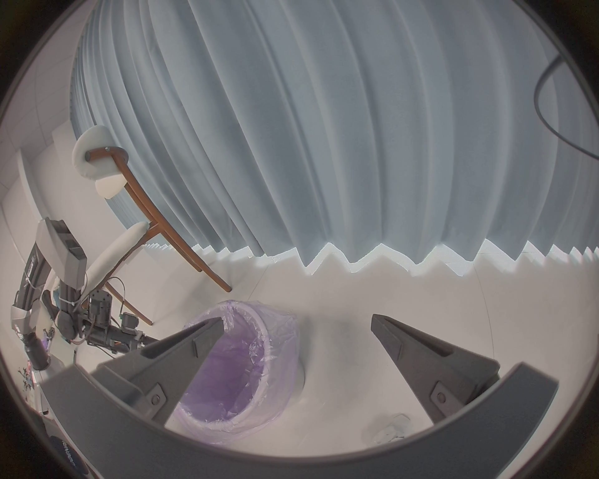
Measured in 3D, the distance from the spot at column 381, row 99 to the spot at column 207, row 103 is 466 mm.
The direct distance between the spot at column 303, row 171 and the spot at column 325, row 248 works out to 315 mm.
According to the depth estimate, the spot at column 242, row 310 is 272 mm from the camera.
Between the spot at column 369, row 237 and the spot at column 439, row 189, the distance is 255 mm.
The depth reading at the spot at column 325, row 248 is 648 mm.
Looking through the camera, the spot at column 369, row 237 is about 499 mm away.
